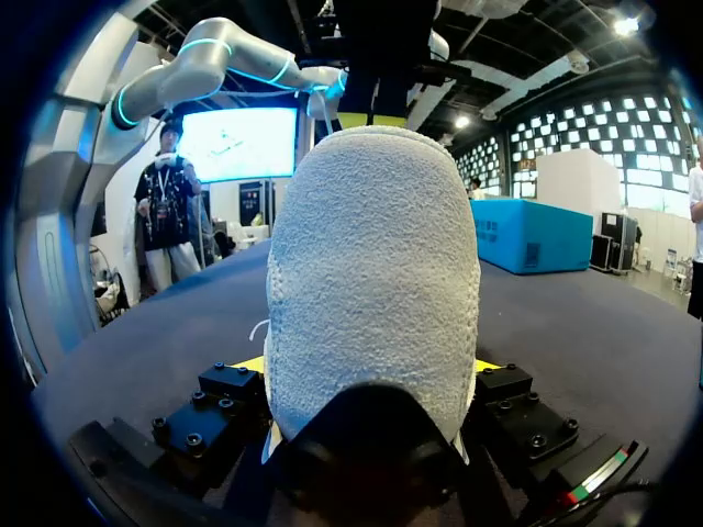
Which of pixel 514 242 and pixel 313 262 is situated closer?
pixel 313 262

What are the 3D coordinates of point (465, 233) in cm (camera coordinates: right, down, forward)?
(3.0, -1.1, 6.5)

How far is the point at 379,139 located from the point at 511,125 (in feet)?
24.29

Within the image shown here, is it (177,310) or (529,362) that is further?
(177,310)

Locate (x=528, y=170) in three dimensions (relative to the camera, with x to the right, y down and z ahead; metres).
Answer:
(4.231, -2.591, 4.536)

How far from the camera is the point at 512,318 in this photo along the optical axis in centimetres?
21.1

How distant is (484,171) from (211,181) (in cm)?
682.3

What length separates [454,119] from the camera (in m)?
5.51

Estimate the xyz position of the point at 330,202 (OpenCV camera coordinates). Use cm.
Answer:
(-1.0, -1.9, 6.2)

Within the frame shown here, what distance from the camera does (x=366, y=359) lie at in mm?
54

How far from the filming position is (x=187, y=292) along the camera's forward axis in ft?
0.93

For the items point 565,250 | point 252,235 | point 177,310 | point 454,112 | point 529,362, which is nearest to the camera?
point 529,362

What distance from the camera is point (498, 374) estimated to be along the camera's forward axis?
0.07 meters

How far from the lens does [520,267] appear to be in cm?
36.8

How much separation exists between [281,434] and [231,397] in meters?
0.02

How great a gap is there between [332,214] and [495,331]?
202 millimetres

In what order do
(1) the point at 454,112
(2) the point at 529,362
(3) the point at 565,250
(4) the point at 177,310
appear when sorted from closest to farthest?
(2) the point at 529,362, (4) the point at 177,310, (3) the point at 565,250, (1) the point at 454,112

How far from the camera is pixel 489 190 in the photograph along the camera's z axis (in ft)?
19.36

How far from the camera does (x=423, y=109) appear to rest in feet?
17.02

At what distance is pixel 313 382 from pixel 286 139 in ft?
6.73

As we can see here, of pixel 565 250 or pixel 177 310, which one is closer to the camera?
pixel 177 310

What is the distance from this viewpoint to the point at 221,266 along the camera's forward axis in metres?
0.45

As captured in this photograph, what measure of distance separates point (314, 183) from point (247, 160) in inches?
77.55
